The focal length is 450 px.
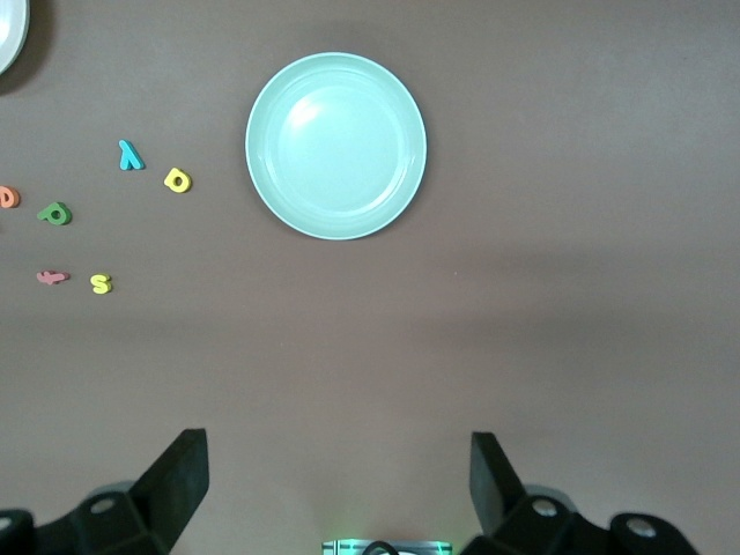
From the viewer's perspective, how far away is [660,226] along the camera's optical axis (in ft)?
1.781

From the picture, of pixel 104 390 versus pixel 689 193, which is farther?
pixel 104 390

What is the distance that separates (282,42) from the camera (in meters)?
0.485

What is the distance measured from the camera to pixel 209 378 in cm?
60.0

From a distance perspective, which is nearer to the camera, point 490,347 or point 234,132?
point 234,132

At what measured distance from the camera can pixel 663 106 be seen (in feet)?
1.658

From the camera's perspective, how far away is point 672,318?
0.577 meters

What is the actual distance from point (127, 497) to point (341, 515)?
0.629 metres

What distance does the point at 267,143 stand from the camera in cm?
50.2

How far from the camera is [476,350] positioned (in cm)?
58.9

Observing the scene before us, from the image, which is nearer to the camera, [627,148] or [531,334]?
[627,148]

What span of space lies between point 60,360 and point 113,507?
0.603 meters

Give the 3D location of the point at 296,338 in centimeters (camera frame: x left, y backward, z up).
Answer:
(9.9, -58.3, -7.7)

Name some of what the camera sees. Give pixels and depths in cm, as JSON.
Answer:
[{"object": "round mint-green plate", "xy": [335, 145], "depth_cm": 50.9}]

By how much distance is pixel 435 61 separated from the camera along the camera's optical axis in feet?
1.613

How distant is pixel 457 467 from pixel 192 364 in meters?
0.396

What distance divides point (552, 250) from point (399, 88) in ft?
0.875

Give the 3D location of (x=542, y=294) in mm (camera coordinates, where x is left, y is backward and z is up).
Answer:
(-216, -567, -19)
